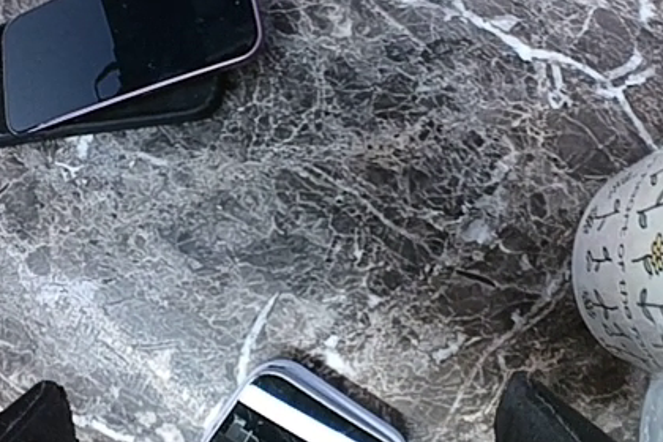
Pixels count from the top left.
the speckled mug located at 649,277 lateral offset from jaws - right 10 cm
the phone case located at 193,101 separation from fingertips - 17 cm
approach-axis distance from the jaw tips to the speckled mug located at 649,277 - 3 cm
